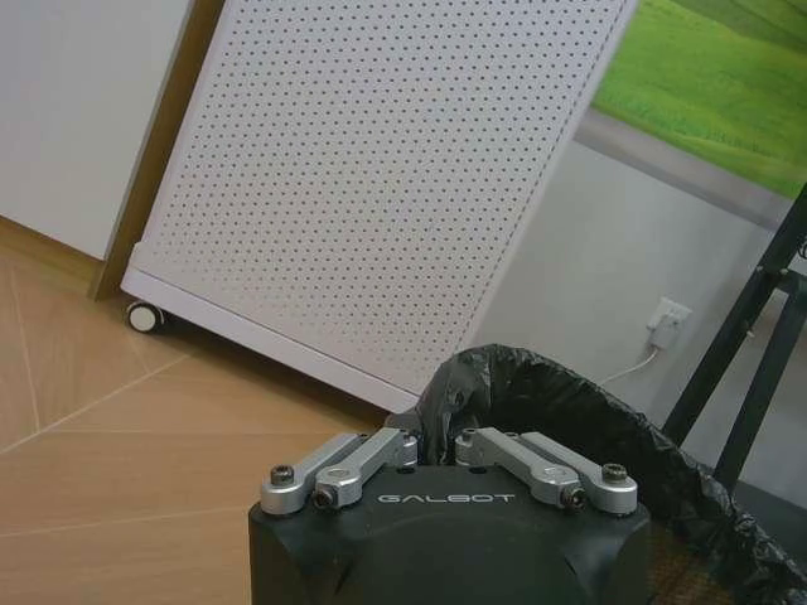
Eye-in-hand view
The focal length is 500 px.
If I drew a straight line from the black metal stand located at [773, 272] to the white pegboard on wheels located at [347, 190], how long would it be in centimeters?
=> 98.0
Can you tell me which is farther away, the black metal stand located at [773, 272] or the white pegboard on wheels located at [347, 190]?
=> black metal stand
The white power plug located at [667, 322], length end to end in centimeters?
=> 12.6
